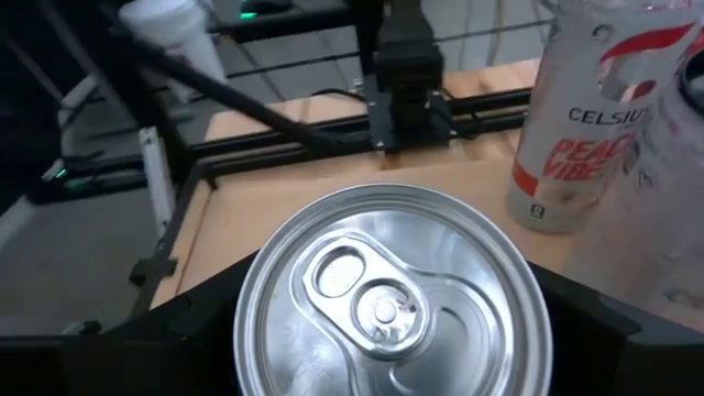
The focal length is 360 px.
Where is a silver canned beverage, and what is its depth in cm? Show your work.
Pixel: (392, 304)
Opposite edges: (242, 289), (539, 289)
Apparent size = 539 − 242 = 297 px
Actual size ≈ 5.9 cm
Depth = focal length × actual size ÷ apparent size = 360 × 5.9 ÷ 297 = 7.2 cm
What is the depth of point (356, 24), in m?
0.816
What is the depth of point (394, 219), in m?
0.080
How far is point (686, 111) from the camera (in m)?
0.094
